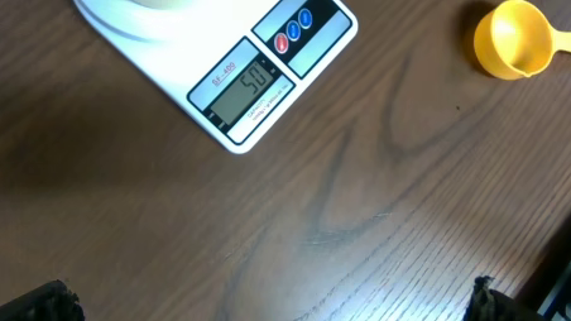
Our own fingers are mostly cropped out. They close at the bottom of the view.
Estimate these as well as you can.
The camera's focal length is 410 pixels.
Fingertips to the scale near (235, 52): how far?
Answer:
0.253 metres
